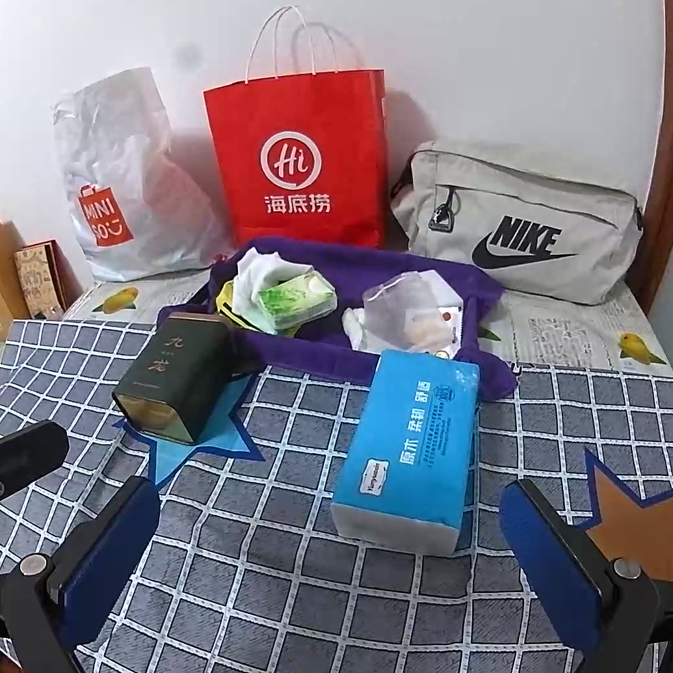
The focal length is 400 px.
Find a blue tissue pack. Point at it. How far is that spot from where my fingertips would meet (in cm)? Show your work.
Where the fingertips would meet: pixel (333, 474), depth ≈ 12.9 cm
Blue tissue pack: pixel (399, 496), depth ≈ 24.8 cm
Forward = object depth - fingertip depth = 24.8 - 12.9 = 11.9 cm
Right of the fingertips ≈ 4.4 cm
Down from the fingertips ≈ 4.9 cm
Distance = sqrt(forward^2 + right^2 + down^2) = sqrt(11.9^2 + 4.4^2 + 4.9^2) = 13.6 cm
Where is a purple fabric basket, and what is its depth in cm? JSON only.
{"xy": [320, 349], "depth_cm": 38.9}
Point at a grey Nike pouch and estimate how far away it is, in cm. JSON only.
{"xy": [547, 226], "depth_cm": 44.1}
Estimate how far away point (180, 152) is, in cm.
61.6
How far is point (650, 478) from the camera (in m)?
0.28
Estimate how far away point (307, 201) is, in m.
0.53
